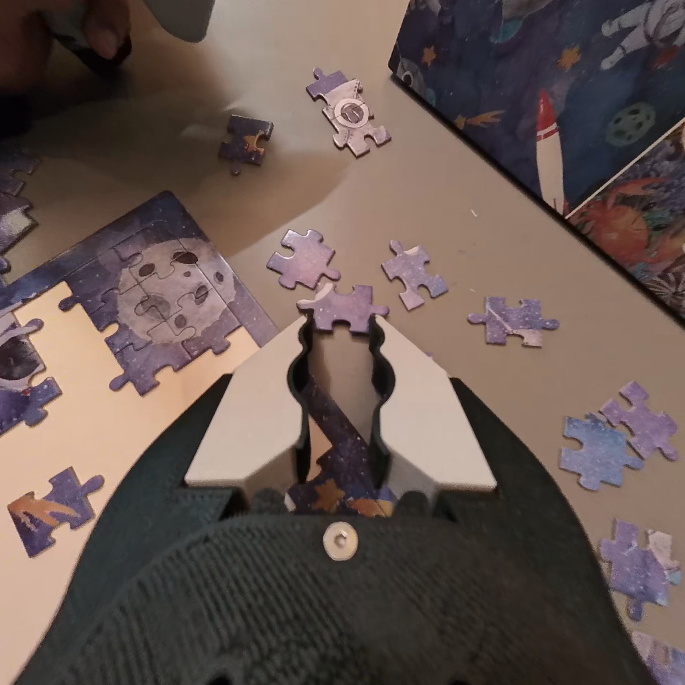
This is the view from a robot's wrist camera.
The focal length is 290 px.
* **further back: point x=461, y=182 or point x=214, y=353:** Point x=461, y=182.
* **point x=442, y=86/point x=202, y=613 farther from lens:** Point x=442, y=86.
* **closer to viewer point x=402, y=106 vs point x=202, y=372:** Point x=202, y=372.
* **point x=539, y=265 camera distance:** 170 millimetres.
